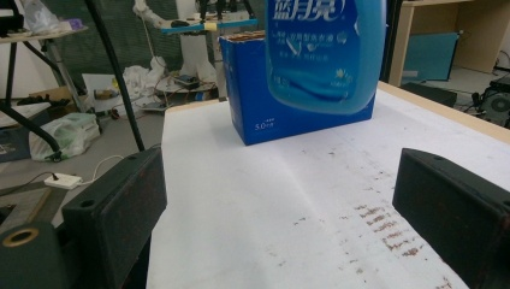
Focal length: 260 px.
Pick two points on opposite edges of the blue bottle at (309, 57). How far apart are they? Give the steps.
Real size: about 7.5 cm
Edges: (267, 57), (381, 57)
Apparent size = 381 - 267 = 114 px
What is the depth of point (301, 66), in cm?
17.3
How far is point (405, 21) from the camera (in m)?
1.976
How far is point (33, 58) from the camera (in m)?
2.903
